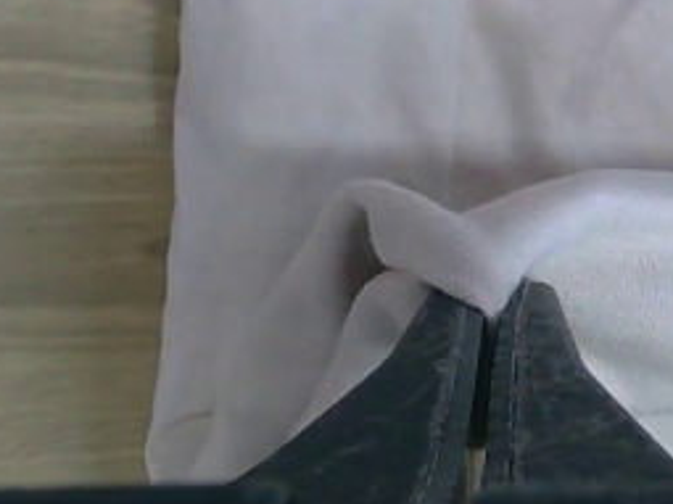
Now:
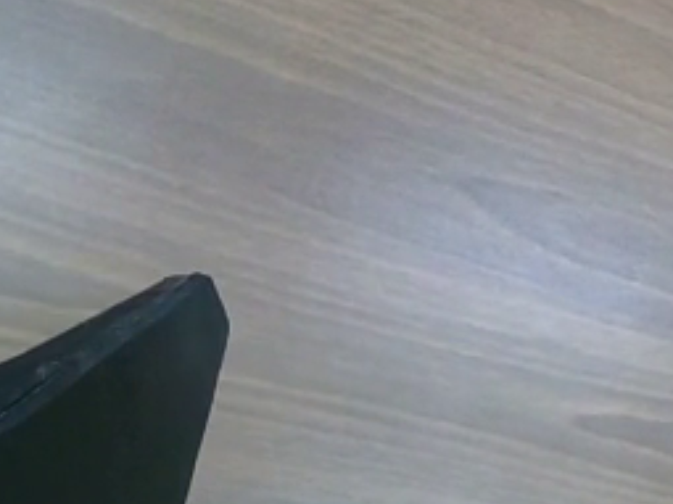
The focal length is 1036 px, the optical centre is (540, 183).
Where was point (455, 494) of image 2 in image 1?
out of view
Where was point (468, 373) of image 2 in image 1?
out of view
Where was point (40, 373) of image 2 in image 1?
on the gripper
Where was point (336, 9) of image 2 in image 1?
out of view
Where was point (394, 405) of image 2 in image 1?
out of view
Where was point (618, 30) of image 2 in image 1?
out of view
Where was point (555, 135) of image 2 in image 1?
out of view
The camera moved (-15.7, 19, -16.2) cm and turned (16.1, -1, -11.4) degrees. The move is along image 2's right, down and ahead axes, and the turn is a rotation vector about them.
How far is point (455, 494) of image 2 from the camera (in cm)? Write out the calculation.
In image 1: out of view, so can't triangulate
Depth by eye ≈ 34.8 cm
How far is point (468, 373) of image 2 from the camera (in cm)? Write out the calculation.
In image 1: out of view, so can't triangulate
Depth by eye ≈ 35.2 cm
